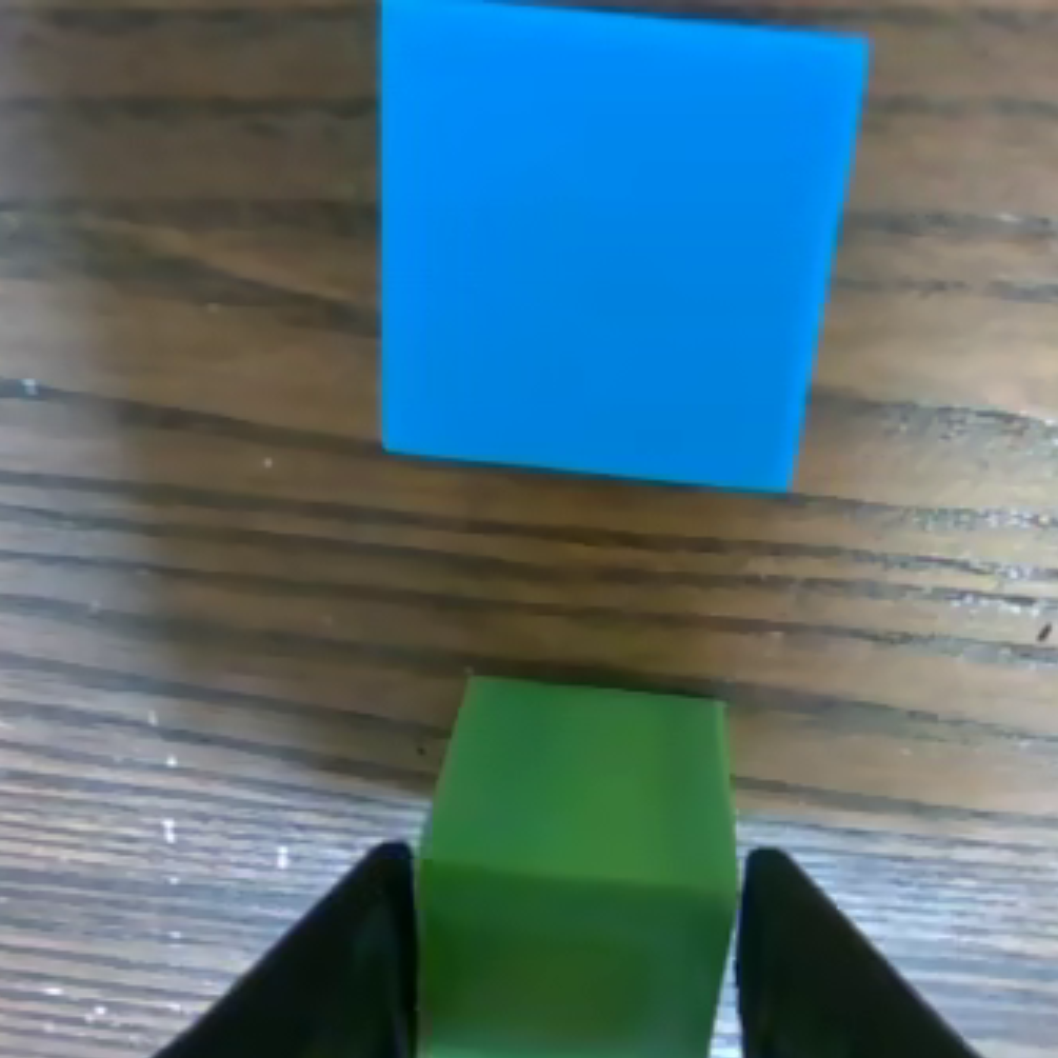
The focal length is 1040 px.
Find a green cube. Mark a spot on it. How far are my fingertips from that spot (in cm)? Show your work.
Where the fingertips would meet: pixel (582, 897), depth ≈ 9.9 cm
Green cube: pixel (579, 854), depth ≈ 8.4 cm
Ahead = object depth - fingertip depth = 8.4 - 9.9 = -1.5 cm
Right of the fingertips ≈ 0.0 cm
Down from the fingertips ≈ -0.8 cm
Distance = √(ahead² + right² + down²) = √((-1.5)² + 0.0² + (-0.8)²) = 1.7 cm
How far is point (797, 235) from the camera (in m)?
0.062
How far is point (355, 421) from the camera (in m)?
0.093
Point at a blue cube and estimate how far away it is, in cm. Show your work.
Pixel: (617, 146)
Edge pixels: (384, 222), (827, 265)
Size in pixels = √((827 - 384)² + (265 - 222)²) = 445 px
Actual size ≈ 2.7 cm
Distance from the camera = focal length · actual size / size in pixels = 1040 · 2.7 / 445 = 6.3 cm
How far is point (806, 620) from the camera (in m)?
0.100
